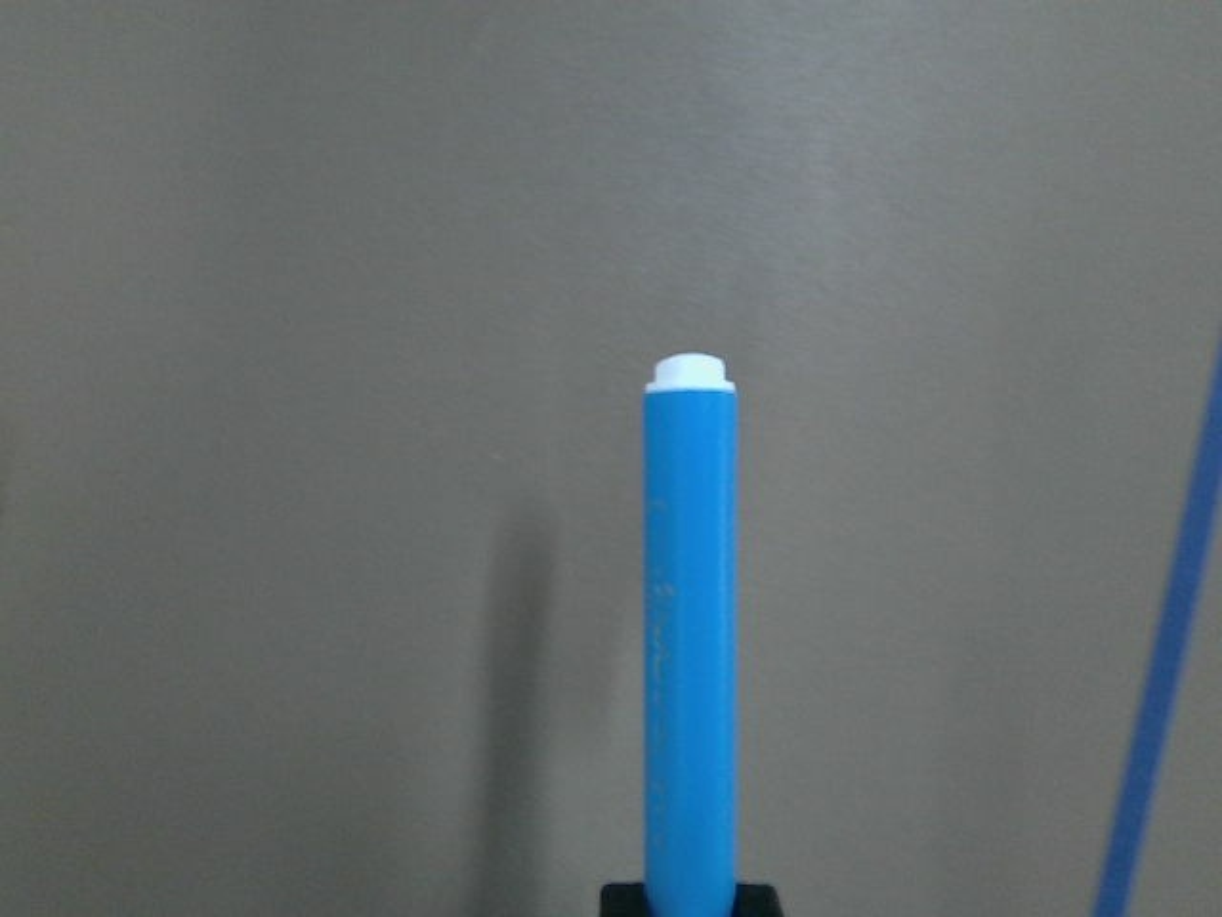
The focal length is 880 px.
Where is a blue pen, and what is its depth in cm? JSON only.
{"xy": [690, 396], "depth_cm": 13.4}
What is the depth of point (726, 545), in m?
0.14
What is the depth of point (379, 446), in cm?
22.4
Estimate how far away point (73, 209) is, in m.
0.22
